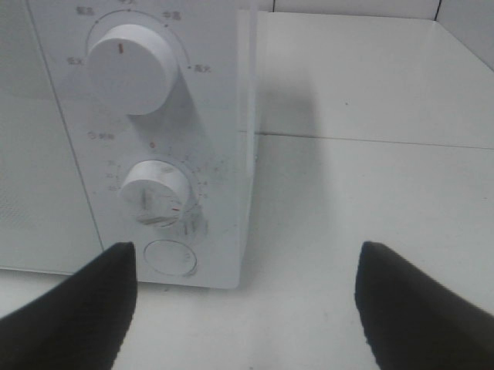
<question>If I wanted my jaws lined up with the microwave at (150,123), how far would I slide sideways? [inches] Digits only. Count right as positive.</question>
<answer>-1.9</answer>
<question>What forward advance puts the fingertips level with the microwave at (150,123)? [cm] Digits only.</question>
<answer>9.6</answer>
